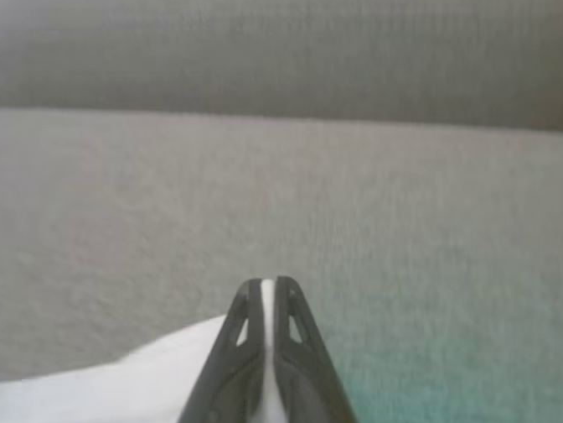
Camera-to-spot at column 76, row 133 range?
Roughly 20.3 cm from the viewpoint.

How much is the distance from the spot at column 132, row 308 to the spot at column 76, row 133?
Somewhere around 10.9 cm.

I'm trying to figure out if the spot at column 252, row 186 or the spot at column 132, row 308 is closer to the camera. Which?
Looks like the spot at column 132, row 308.

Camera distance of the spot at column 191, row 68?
It's roughly 32.9 cm from the lens.

